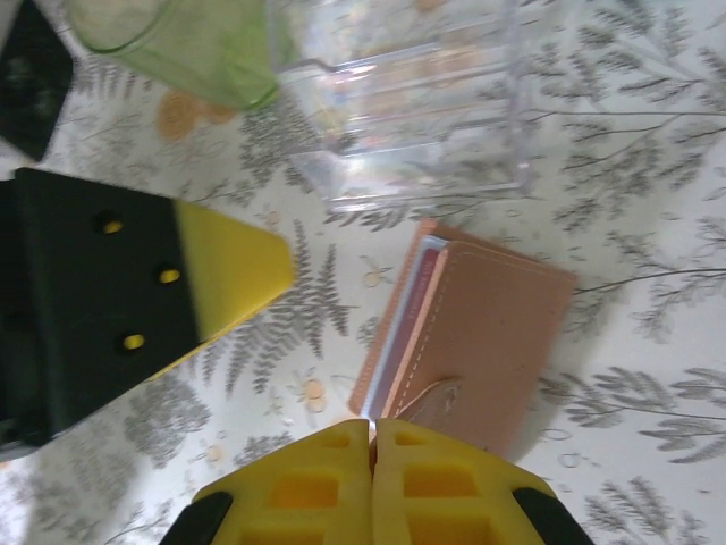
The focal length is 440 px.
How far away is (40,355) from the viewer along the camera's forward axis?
0.10 m

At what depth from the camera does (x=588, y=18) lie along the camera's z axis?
0.643 ft

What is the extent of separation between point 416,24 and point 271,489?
23.6 cm

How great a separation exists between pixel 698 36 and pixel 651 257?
0.299 ft

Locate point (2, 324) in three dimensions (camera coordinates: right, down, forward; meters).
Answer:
(-0.079, 0.011, 0.095)

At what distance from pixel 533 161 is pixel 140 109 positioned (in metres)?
0.28

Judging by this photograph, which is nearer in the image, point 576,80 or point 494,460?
point 494,460

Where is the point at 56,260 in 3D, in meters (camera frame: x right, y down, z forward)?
(-0.068, -0.003, 0.096)

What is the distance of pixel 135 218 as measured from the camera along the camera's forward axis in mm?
103

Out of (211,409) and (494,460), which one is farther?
(211,409)

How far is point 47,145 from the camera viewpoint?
0.516 feet

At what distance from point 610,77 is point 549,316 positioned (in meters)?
0.11

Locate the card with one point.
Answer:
(422, 291)

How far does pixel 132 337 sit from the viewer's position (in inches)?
3.97

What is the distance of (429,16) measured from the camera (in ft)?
0.75

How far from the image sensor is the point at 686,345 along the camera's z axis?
0.558 ft

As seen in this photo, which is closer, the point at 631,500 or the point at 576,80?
the point at 631,500

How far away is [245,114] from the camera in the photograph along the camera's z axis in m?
0.28
